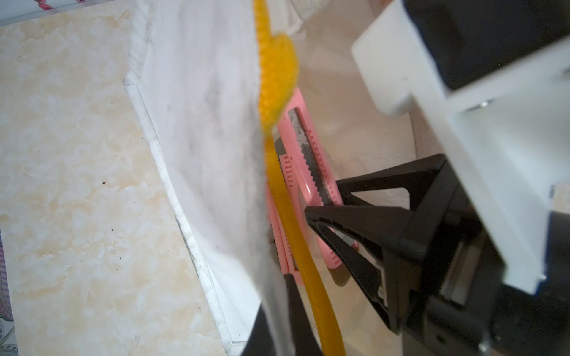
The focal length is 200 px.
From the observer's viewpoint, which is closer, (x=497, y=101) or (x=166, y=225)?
(x=497, y=101)

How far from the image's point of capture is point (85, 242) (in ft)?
0.918

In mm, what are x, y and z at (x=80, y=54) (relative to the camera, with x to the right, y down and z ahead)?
(-286, -158, 283)

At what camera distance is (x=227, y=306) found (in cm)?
27.1

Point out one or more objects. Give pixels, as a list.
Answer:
- yellow handle [277, 71]

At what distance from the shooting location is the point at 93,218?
0.280 metres

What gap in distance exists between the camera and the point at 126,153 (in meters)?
0.279

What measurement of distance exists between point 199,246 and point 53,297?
219 mm

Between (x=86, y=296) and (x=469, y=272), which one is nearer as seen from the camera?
(x=469, y=272)

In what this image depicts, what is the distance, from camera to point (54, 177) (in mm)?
282

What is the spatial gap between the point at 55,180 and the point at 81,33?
19.9cm

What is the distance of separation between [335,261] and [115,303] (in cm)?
32.4

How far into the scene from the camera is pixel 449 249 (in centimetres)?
7.8

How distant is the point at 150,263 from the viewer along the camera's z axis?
0.276 meters

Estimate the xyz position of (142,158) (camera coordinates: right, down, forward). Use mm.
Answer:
(-195, -20, 278)

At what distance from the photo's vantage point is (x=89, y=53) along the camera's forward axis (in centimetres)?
28.3

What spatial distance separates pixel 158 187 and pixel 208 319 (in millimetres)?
183

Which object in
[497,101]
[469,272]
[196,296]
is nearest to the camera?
[497,101]
